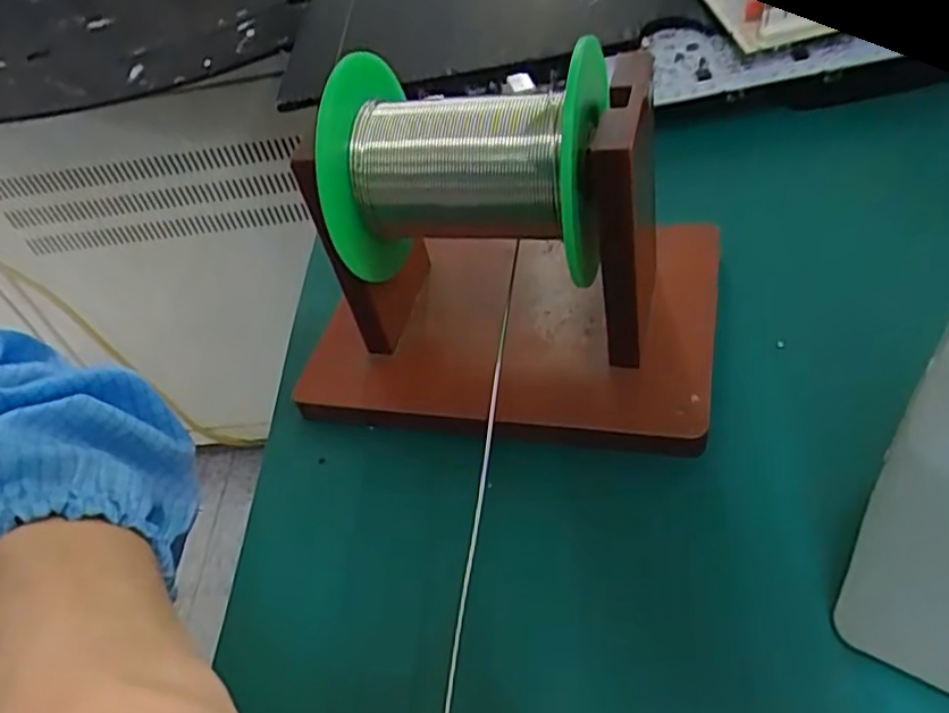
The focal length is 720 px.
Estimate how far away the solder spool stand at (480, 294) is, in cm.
22.8
